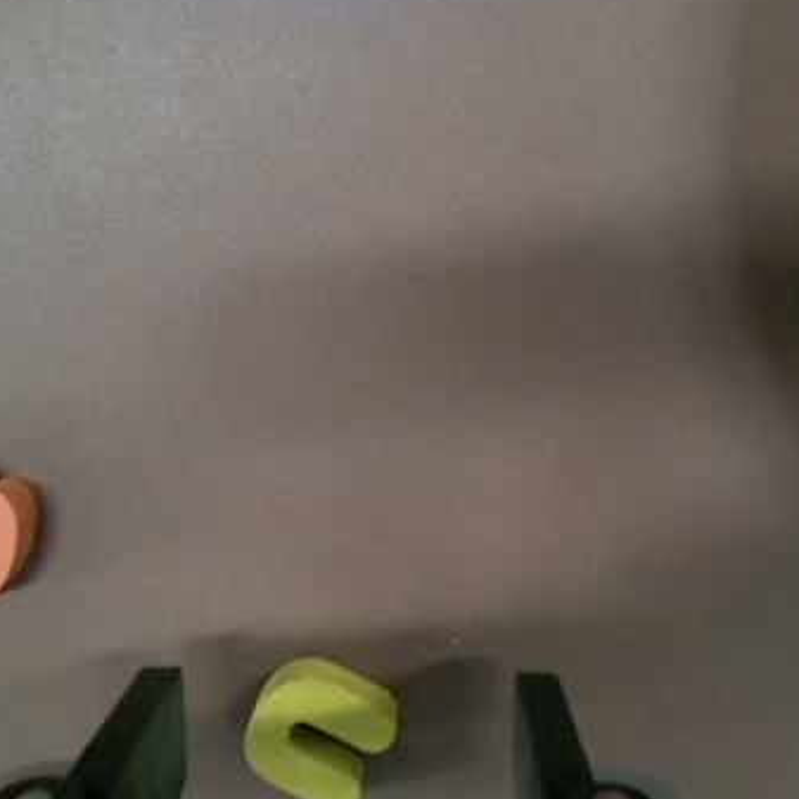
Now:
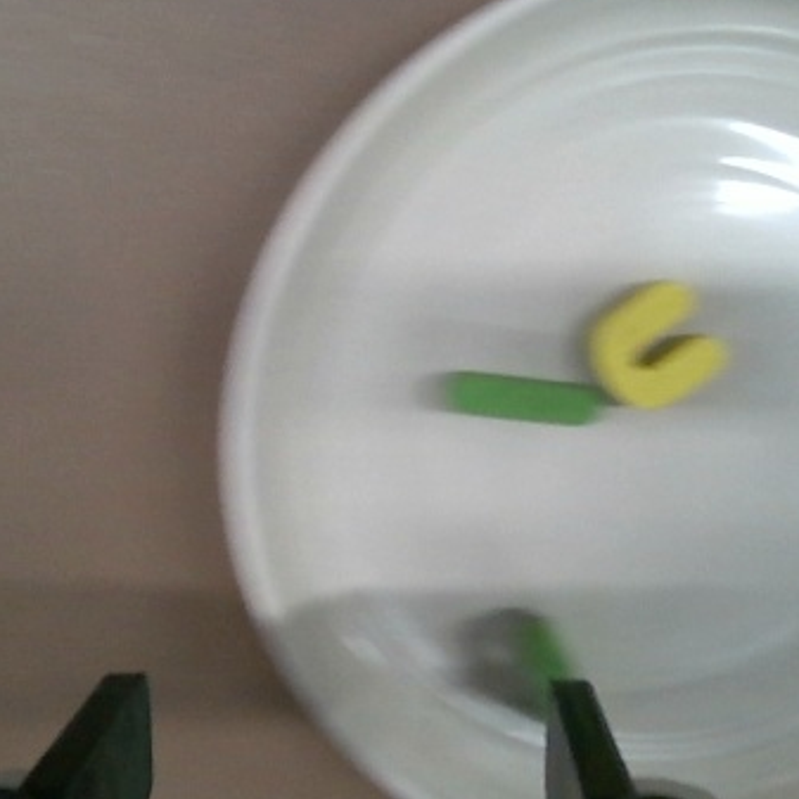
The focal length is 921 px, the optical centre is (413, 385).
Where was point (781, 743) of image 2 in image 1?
out of view
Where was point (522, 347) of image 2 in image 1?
out of view
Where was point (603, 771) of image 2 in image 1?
on the gripper
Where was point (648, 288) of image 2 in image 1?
out of view
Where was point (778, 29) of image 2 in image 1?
out of view
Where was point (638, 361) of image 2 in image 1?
out of view
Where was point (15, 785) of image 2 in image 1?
on the gripper
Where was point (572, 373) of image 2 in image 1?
out of view
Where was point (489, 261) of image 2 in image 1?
out of view
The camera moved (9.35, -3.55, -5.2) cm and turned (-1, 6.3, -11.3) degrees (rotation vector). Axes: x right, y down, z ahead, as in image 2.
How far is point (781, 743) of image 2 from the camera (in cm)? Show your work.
Match in image 1: out of view, so can't triangulate
Depth ≈ 21.7 cm
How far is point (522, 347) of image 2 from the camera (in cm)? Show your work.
Match in image 1: out of view, so can't triangulate
Depth ≈ 20.0 cm
